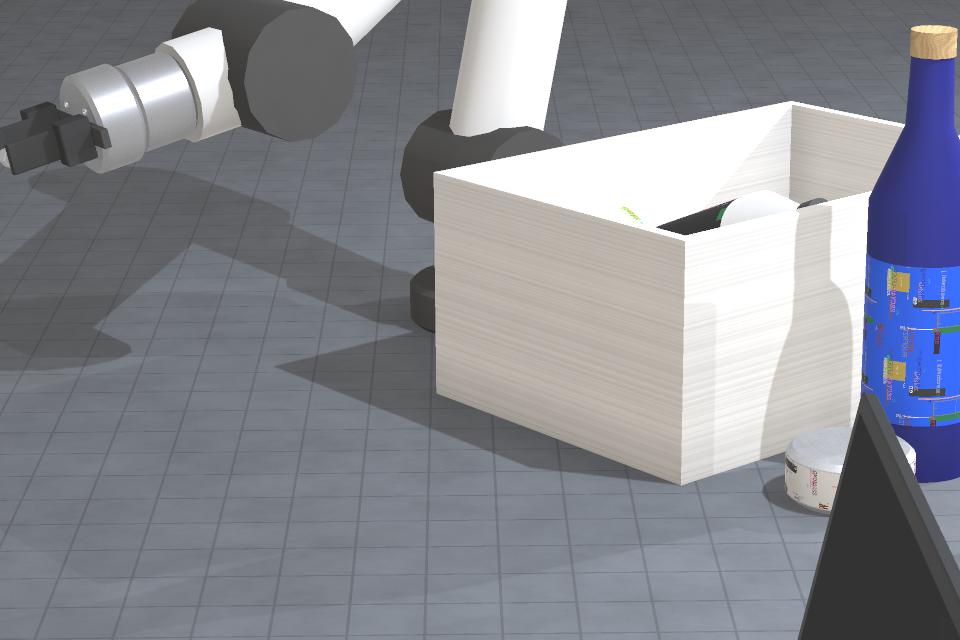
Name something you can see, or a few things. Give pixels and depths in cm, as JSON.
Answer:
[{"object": "bottle", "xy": [919, 267], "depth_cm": 162.0}]

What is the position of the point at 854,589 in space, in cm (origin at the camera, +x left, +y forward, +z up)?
(-17.7, 117.1, -12.8)

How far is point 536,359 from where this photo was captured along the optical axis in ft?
5.750

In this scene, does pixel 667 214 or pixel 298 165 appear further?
pixel 298 165

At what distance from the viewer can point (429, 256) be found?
2223 mm

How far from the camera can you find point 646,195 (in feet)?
6.354

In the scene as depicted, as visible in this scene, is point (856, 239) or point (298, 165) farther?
point (298, 165)

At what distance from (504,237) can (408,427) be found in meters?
0.154

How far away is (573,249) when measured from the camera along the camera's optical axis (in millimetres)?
1699

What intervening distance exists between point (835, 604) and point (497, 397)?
0.617 metres

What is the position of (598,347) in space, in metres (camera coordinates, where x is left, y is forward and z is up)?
(-0.081, 1.699, -0.019)

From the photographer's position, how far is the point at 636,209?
1933mm

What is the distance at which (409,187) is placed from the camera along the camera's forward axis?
6.596ft

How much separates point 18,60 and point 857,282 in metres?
1.672

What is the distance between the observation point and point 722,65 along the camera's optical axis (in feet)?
10.094

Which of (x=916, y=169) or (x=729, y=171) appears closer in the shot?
(x=916, y=169)

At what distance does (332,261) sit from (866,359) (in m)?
0.674

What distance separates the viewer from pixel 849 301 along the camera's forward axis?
173.3cm
